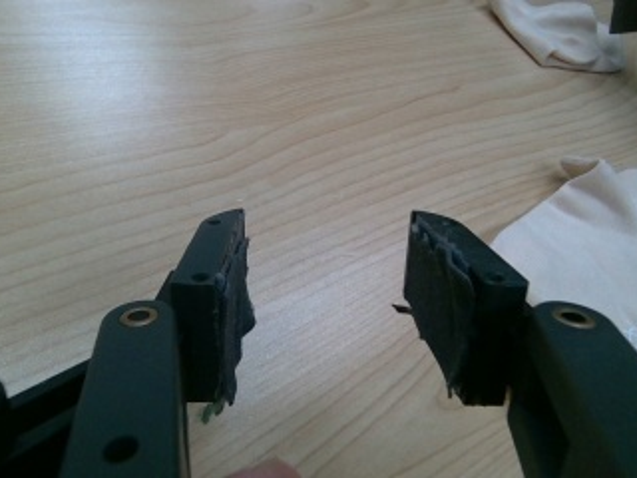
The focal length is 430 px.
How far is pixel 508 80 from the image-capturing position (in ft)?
0.952

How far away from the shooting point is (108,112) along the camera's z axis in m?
0.167

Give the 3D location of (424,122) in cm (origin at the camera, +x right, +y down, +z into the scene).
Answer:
(5.5, -6.1, 23.1)

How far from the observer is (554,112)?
283 millimetres

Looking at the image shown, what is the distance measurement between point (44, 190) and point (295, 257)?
88mm

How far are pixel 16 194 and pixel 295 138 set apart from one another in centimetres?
11.0

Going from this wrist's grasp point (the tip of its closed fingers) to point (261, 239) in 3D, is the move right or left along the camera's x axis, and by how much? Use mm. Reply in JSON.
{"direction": "left", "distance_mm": 21}

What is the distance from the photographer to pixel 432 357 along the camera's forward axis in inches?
5.82

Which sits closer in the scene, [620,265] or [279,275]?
[279,275]

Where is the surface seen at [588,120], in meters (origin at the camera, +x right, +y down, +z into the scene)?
(0.172, -0.076, 0.290)

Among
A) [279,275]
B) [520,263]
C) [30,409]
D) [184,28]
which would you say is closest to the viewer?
[30,409]

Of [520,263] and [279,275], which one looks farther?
[520,263]

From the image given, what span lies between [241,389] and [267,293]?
3.3 cm

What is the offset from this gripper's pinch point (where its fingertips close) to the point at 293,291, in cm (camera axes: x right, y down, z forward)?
(-0.9, 1.0, 3.2)

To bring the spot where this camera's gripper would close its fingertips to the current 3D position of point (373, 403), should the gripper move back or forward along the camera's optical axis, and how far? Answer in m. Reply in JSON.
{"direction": "forward", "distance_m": 0.018}

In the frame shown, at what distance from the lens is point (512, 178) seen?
0.737ft

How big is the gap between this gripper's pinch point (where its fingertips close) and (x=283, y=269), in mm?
38

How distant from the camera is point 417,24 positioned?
30.0cm

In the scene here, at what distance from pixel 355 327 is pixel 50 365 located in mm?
91

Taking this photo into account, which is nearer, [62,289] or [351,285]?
[62,289]

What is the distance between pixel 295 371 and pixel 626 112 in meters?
0.314

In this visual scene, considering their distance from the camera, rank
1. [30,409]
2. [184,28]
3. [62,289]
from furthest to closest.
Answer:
[184,28] → [62,289] → [30,409]

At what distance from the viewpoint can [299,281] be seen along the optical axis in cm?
14.9

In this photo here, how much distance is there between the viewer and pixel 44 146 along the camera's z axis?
0.486 ft

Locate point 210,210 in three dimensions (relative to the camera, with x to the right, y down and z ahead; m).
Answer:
(-0.040, -0.010, 0.155)

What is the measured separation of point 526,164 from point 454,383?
0.187 meters

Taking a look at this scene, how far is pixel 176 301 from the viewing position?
73 mm
